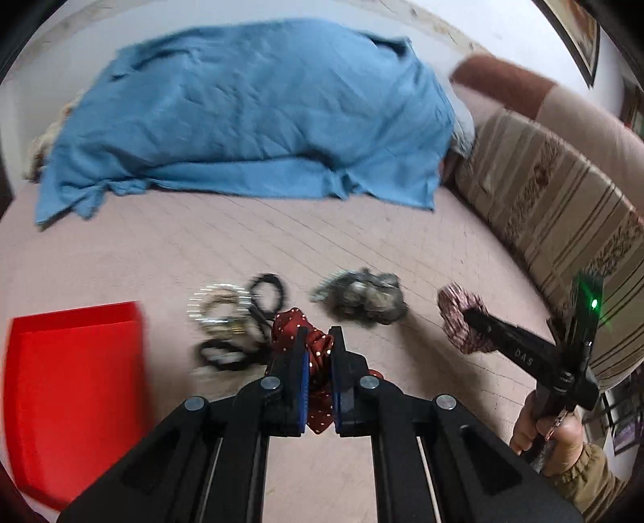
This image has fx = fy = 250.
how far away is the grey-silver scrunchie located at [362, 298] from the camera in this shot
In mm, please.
258 mm.

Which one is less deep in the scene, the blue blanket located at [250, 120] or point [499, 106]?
The blue blanket located at [250, 120].

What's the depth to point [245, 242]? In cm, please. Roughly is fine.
34 cm.

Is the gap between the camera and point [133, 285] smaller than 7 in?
No.

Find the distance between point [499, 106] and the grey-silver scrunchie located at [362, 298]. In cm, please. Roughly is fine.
78 cm.

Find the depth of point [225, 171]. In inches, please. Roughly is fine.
16 in.

